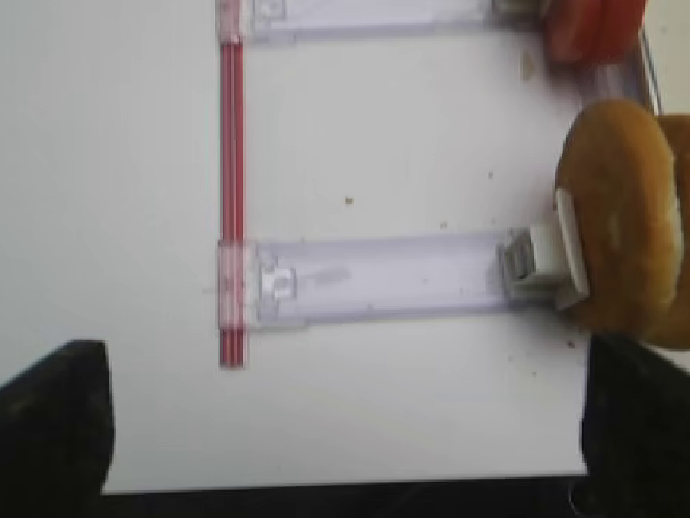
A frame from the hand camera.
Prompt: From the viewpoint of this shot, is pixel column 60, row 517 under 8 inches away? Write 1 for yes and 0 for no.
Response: 1

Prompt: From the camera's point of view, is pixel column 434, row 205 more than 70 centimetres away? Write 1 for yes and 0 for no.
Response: 0

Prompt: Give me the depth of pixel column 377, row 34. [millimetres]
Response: 337 millimetres

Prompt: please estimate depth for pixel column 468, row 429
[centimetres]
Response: 29.2 centimetres

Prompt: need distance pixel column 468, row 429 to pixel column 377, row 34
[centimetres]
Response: 18.5 centimetres

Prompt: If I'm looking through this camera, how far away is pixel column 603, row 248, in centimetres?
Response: 24.3 centimetres

